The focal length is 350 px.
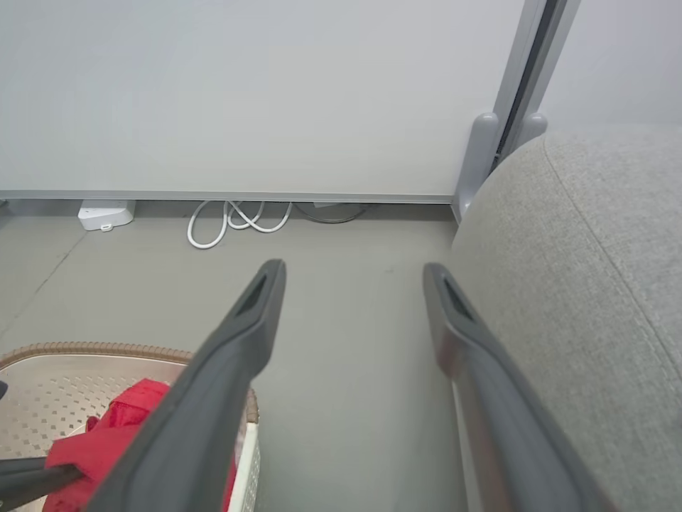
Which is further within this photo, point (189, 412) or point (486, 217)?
point (486, 217)

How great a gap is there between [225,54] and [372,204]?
399mm

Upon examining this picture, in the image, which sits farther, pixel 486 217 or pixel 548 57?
pixel 548 57

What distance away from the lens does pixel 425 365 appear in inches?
19.79

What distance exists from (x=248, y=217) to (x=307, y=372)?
358 mm

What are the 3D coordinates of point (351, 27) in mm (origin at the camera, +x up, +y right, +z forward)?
(306, 13, 457)

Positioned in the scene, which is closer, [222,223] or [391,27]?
[391,27]

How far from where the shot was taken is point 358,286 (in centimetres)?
60.7

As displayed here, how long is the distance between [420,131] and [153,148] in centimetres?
45.0

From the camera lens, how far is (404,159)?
0.600 metres

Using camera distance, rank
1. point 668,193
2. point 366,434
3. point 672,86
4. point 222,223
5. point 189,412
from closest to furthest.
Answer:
point 189,412 < point 668,193 < point 366,434 < point 672,86 < point 222,223

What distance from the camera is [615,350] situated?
162mm

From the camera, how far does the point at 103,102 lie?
539 millimetres

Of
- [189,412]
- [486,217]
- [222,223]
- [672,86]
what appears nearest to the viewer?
[189,412]

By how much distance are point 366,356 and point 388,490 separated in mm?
171

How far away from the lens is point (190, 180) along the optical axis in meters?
0.644

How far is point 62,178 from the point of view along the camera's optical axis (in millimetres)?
642

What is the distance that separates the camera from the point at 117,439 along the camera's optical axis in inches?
10.63

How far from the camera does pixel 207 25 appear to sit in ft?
1.507

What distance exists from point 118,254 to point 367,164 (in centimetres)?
49.0

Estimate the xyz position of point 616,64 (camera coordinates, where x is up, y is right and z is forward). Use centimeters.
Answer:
(28.0, 40.2, 47.1)

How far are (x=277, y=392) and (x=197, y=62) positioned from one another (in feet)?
1.562

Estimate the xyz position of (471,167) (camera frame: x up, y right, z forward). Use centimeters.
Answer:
(15.7, 23.0, 60.3)
